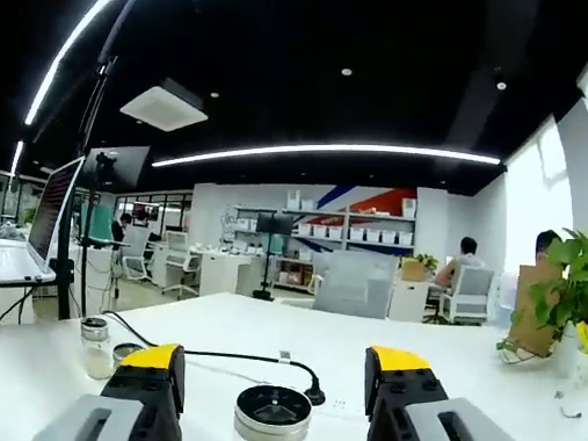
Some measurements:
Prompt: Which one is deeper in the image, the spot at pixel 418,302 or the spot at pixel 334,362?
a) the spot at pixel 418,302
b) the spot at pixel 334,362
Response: a

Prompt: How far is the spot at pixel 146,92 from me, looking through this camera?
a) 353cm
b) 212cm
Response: b

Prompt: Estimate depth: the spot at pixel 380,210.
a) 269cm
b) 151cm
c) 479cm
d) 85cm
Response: c

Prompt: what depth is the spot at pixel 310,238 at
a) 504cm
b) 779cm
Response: a

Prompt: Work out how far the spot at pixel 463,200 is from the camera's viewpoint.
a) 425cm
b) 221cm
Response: a

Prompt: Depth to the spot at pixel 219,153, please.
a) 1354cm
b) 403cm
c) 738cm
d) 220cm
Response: b

